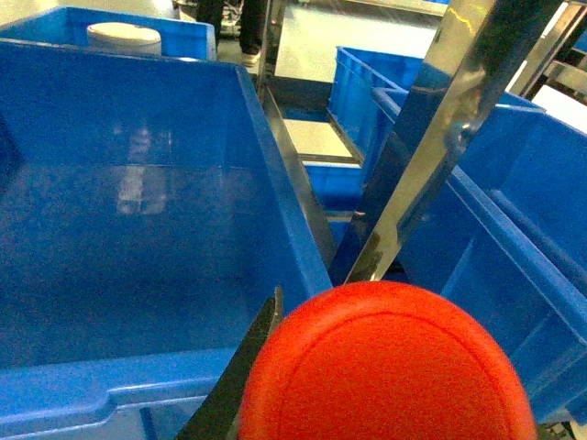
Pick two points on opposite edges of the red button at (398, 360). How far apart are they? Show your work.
Physical span: about 4.6 cm
Endpoints: (256, 360), (508, 360)
Span in pixels = 508 - 256 = 252 px
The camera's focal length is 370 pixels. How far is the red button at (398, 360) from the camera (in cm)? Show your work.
Distance = focal length * physical span / span in pixels = 370 * 4.6 / 252 = 6.8 cm
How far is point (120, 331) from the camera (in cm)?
37.5
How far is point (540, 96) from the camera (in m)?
1.019
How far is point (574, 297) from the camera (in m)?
0.258
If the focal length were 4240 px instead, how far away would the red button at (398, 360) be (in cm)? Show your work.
Distance = focal length * physical span / span in pixels = 4240 * 4.6 / 252 = 77.4 cm
